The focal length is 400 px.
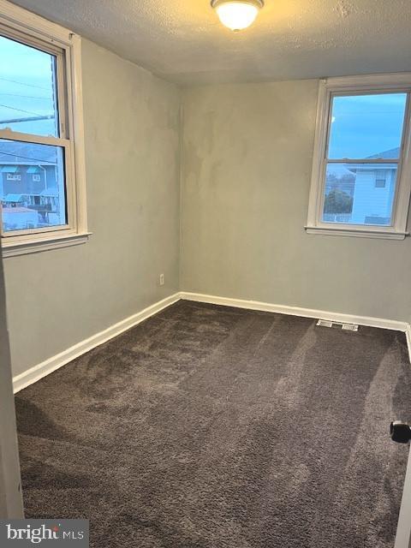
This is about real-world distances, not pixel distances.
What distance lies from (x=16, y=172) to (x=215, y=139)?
2.21 meters

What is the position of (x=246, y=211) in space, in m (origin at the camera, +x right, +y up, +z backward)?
(0.43, 0.66, -4.16)

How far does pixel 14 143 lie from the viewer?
243cm

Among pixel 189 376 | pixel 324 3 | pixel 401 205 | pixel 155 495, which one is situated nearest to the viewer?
pixel 155 495

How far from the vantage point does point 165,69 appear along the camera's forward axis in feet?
11.3

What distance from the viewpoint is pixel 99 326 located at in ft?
10.9

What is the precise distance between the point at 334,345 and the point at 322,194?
57.2 inches

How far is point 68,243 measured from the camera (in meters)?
2.87

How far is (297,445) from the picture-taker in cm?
210

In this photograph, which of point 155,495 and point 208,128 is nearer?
point 155,495

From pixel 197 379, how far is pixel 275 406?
1.91ft

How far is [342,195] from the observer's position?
381 centimetres

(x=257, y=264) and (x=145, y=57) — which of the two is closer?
(x=145, y=57)

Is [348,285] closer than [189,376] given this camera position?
No

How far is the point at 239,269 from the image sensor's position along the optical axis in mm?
4320

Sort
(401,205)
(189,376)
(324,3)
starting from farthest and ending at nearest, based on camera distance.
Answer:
(401,205)
(189,376)
(324,3)

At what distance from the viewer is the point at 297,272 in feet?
13.4

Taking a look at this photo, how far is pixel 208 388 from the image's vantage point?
267 cm

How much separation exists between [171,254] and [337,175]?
6.16 ft

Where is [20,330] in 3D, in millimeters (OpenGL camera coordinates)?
(-1192, -361, -2559)

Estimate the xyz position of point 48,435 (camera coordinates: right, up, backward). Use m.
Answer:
(-0.84, -0.86, -2.13)

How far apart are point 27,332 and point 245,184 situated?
8.31 feet

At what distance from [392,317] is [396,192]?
1171 millimetres
